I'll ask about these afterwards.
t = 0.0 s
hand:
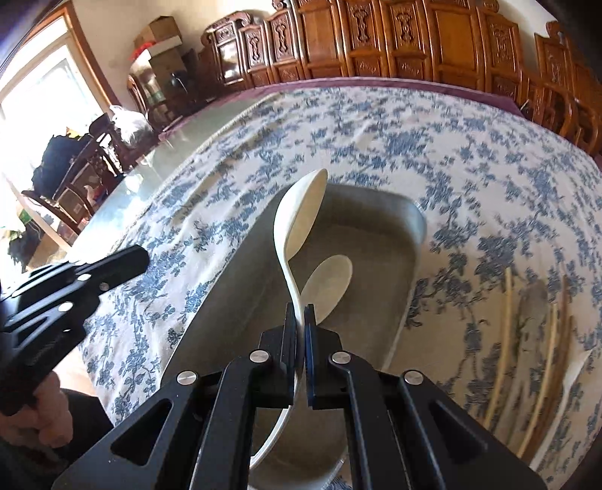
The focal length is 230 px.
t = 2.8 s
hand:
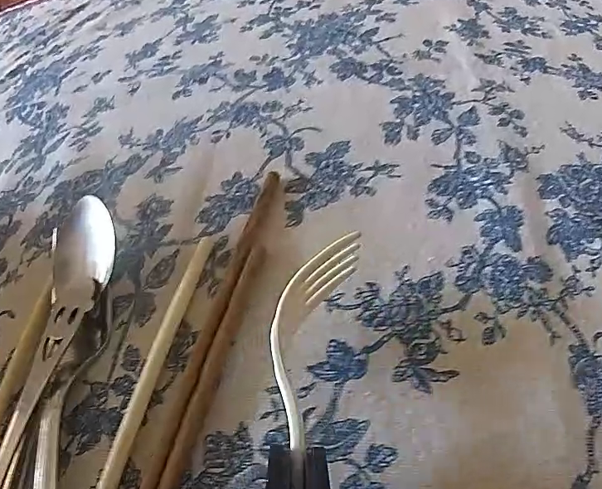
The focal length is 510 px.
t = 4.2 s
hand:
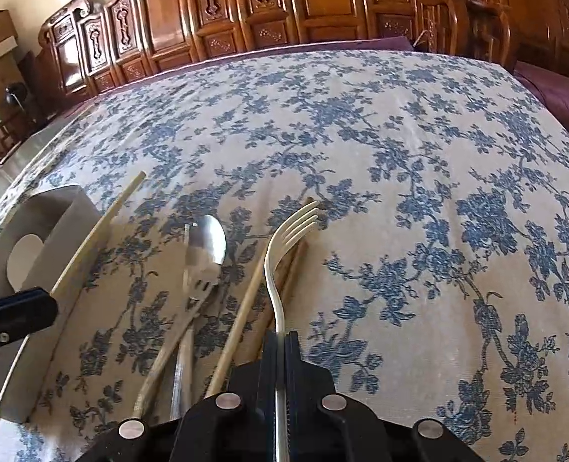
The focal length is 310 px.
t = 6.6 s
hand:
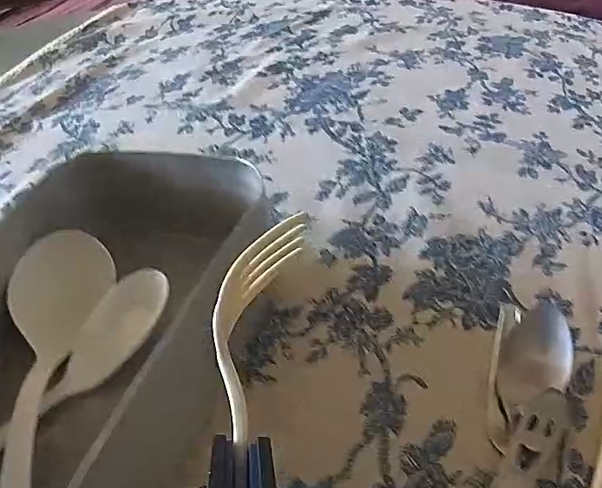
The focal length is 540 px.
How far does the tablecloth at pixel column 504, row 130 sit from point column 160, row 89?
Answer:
28 cm
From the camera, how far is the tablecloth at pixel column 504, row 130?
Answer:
34 cm
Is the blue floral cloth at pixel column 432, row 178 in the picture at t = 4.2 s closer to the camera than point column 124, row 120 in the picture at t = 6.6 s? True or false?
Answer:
true
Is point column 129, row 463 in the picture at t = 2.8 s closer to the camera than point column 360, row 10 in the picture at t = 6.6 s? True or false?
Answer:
true
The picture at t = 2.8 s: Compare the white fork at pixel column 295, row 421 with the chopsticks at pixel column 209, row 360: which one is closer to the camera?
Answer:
the white fork
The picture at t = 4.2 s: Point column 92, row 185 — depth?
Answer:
33 cm
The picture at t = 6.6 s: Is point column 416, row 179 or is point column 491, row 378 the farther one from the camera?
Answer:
point column 416, row 179
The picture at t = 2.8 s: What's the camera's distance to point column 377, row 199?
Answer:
20 cm
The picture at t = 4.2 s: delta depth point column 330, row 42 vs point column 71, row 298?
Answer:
79 cm
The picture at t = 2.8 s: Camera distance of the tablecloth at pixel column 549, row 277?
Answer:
16 cm
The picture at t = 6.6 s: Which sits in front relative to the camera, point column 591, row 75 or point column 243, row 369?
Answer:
point column 243, row 369
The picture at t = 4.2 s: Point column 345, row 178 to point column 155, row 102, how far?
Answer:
43 cm
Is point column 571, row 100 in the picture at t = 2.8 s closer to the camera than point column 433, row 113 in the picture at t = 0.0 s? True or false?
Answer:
true
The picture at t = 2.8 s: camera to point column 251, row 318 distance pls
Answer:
17 cm
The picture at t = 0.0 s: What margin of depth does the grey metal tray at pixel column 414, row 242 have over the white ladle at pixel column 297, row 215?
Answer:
4 cm
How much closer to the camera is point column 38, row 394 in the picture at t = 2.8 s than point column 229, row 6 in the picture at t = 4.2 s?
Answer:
85 cm
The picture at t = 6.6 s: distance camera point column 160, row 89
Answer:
44 cm
